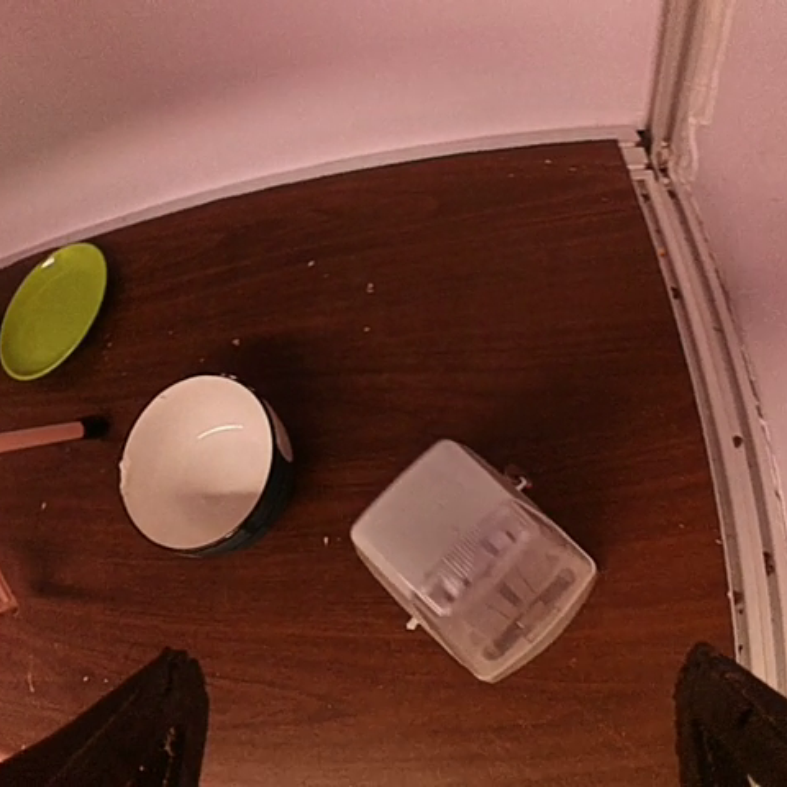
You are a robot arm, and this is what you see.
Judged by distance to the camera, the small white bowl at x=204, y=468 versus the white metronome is farther.
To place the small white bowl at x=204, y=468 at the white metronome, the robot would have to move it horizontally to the right in the image.
